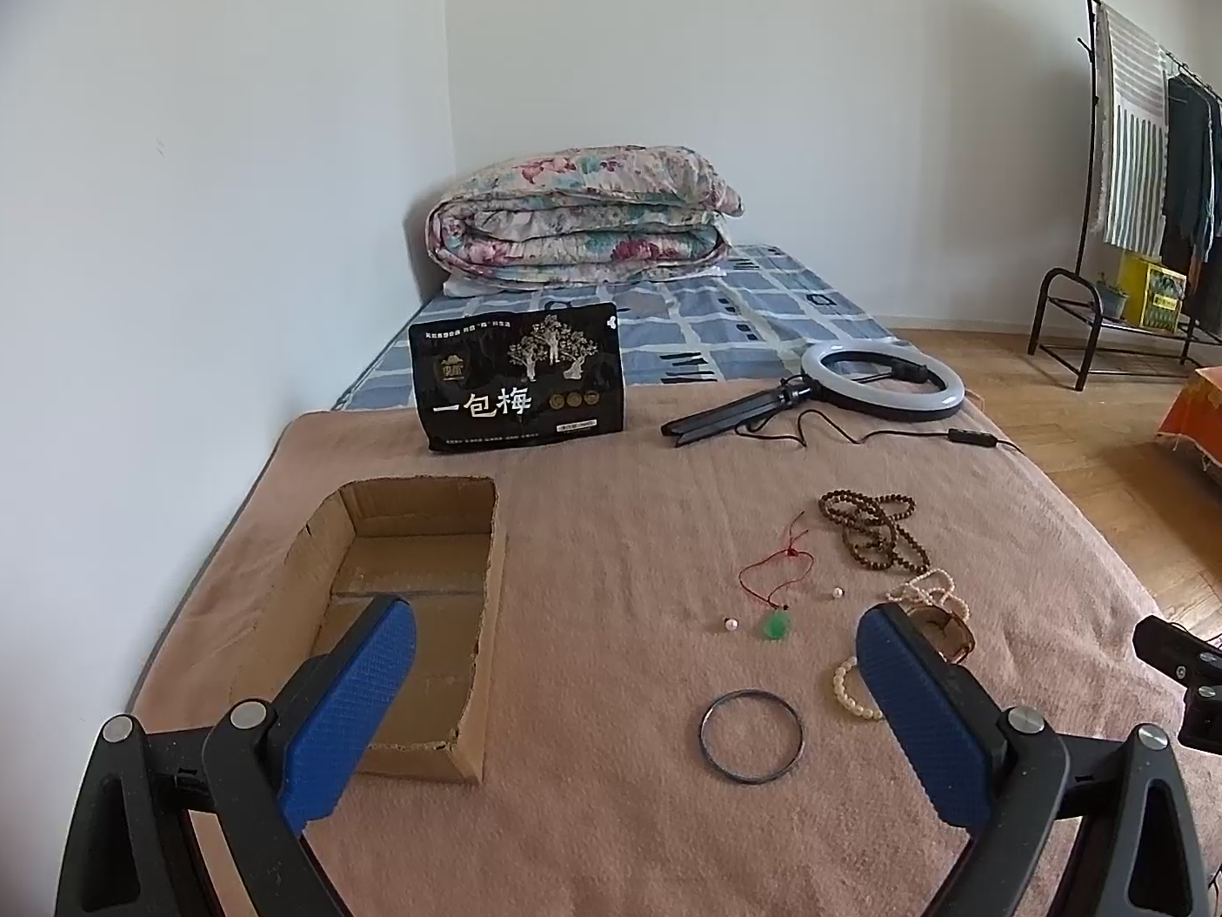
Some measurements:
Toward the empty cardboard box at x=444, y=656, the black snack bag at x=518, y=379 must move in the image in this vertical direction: down.
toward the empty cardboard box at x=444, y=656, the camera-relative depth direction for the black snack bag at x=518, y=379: closer
